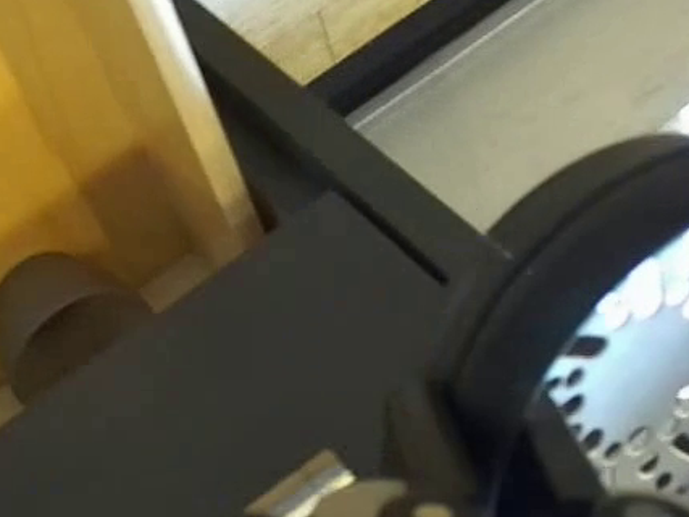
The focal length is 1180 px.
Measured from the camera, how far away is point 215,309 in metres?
0.42

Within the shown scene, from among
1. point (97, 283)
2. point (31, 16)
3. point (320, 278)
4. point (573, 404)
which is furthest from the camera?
point (97, 283)

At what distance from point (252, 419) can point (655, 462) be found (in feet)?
0.66

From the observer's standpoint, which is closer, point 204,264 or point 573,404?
point 573,404

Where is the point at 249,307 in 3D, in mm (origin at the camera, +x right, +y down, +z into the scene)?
(-34, 18, 421)

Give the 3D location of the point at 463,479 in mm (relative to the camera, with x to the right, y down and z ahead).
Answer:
(14, 26, 139)

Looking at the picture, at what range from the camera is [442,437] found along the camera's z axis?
0.490ft

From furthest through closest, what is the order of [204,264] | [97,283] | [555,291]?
[204,264] > [97,283] > [555,291]

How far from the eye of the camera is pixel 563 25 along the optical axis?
1.54 meters

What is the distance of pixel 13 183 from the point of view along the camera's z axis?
1.626ft

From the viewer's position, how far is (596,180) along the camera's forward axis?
0.17 m

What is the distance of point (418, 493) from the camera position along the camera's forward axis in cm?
13.3

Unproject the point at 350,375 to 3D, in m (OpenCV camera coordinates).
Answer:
(0.002, 0.039, 0.390)

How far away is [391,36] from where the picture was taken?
148.9 centimetres

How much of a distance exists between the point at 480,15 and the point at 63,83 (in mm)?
1136

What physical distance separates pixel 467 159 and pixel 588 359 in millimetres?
1278

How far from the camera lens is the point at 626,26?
59.86 inches

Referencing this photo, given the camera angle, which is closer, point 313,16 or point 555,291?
point 555,291

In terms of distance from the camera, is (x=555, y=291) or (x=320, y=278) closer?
(x=555, y=291)

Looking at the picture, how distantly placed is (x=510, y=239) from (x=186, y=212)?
1.182ft

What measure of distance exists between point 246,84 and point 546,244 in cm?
33.8

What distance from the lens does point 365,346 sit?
1.298 feet
